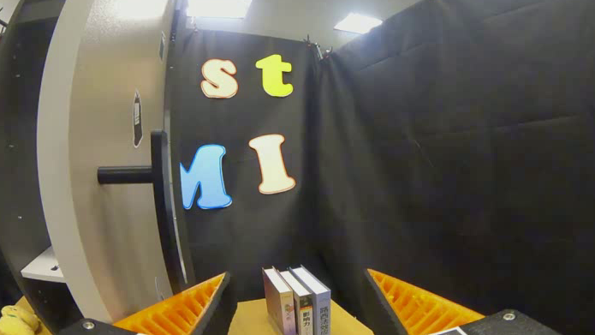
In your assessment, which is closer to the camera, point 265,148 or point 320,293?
point 320,293

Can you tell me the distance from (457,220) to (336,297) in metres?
0.699

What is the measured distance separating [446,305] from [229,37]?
5.102 ft

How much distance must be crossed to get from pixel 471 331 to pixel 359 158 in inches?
43.76

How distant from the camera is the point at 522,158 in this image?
0.575 meters

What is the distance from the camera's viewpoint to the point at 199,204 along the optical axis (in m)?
1.092

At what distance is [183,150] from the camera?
3.632 feet

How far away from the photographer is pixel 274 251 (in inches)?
45.81

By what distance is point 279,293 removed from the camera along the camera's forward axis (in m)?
0.557

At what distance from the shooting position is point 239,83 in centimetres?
128.0

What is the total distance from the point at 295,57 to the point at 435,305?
1550mm

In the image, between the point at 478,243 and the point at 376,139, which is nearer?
the point at 478,243

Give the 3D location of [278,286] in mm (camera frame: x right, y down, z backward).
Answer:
(-42, 316, -585)

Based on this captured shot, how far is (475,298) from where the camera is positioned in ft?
2.189

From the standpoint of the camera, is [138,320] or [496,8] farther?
[496,8]

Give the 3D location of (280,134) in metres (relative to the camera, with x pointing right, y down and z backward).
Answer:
(-0.082, -0.180, -1.303)

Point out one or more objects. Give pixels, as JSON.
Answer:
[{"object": "plush toy", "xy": [19, 326]}]

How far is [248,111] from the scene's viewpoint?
1.268 meters
